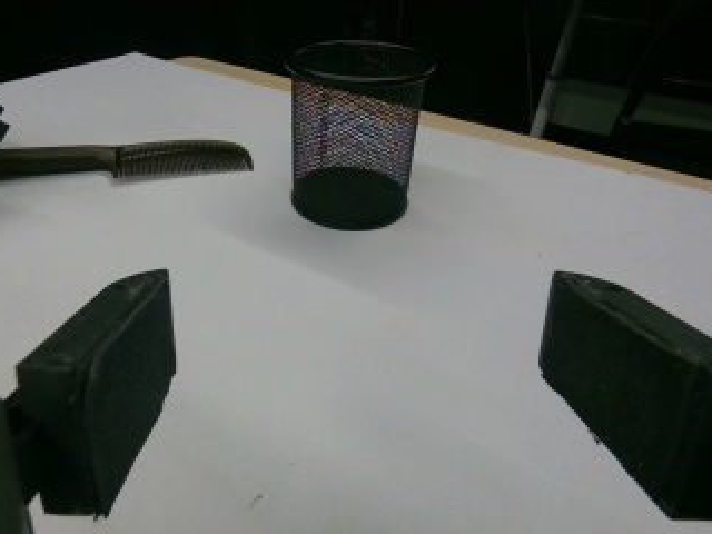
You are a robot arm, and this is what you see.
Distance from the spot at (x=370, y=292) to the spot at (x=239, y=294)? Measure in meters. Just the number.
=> 0.072
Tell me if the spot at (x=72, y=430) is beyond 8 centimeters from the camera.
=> no
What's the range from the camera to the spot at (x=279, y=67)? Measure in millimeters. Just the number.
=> 1676
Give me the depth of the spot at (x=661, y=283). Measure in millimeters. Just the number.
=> 300
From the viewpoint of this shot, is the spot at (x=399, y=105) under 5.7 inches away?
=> no
